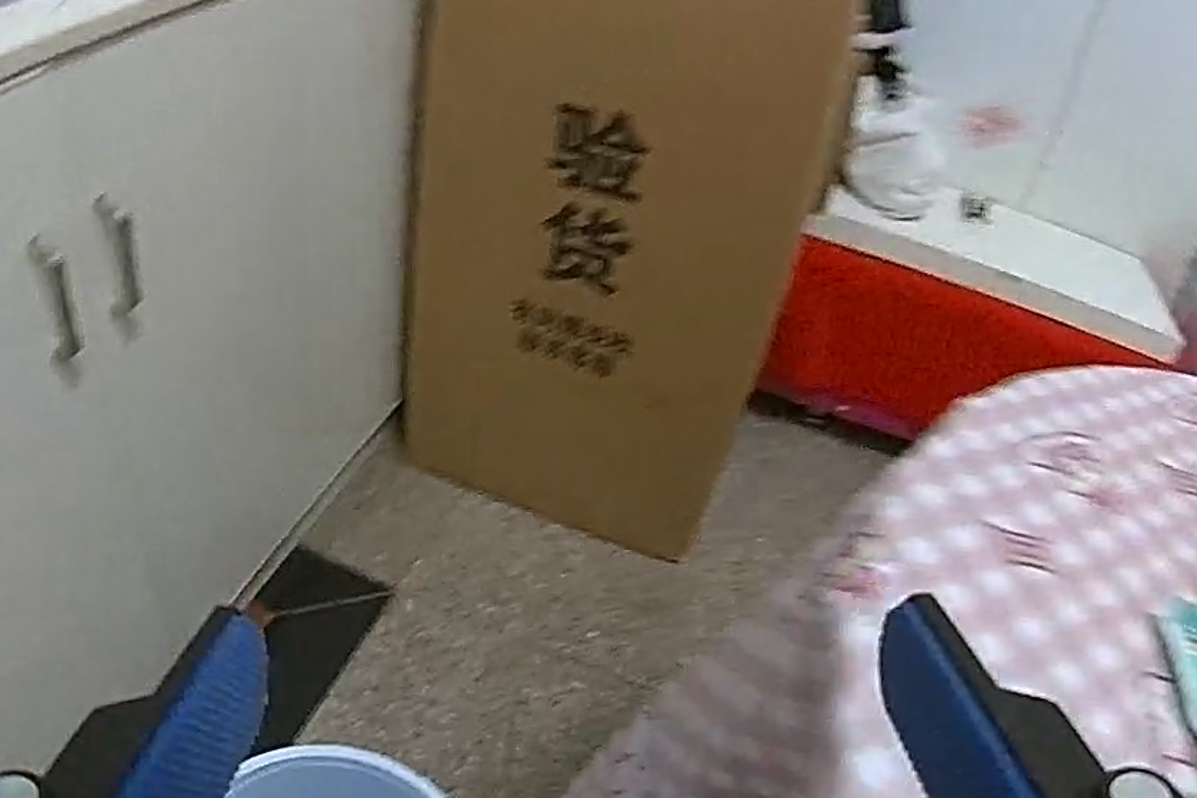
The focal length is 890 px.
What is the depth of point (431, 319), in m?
1.137
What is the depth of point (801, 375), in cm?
141.7
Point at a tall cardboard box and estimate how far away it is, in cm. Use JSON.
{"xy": [636, 52], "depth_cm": 84.9}
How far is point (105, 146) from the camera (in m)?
0.562
